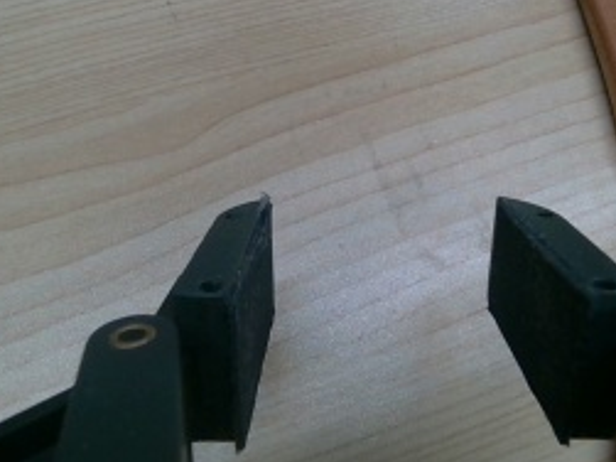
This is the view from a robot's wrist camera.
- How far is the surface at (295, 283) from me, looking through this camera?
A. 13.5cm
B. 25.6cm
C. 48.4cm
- A.
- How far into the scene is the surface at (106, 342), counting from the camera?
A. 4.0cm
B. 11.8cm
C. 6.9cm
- C.
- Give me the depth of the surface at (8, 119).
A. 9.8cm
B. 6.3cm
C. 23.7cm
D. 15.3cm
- D.
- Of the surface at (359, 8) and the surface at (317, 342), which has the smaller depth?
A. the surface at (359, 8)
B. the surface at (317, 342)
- B.
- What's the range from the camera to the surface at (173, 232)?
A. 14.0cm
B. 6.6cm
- A.
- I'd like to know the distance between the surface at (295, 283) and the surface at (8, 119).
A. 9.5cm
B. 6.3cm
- A.
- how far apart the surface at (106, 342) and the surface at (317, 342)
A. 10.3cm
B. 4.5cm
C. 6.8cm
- C.
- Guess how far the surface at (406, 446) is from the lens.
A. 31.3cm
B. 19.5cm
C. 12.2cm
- C.
